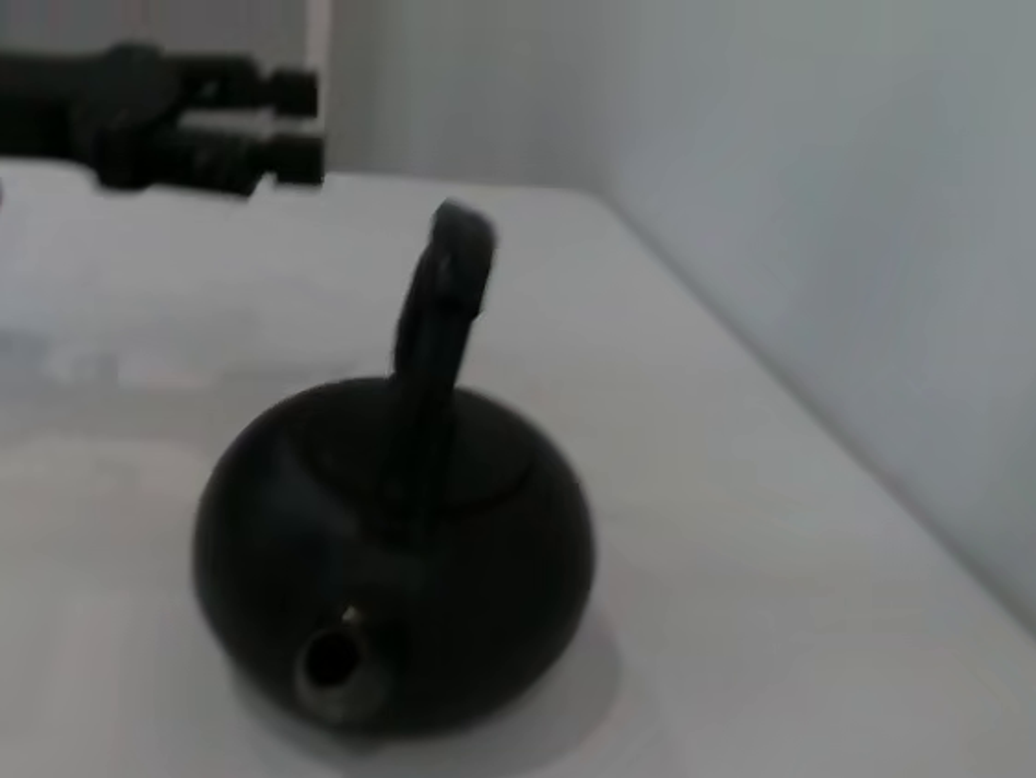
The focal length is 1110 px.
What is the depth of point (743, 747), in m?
0.387
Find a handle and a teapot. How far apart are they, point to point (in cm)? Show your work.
Handle: pixel (437, 323), depth ≈ 30.2 cm
Teapot: pixel (397, 554), depth ≈ 31.5 cm
Gap in the image plane ≈ 6.5 cm
Depth gap = 31.5 - 30.2 = 1.3 cm
Straight-line distance = √(gap in the image plane² + depth gap²) = √(6.5² + 1.3²) = 6.6 cm
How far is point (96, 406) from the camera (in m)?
0.477
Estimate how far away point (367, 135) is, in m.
1.174
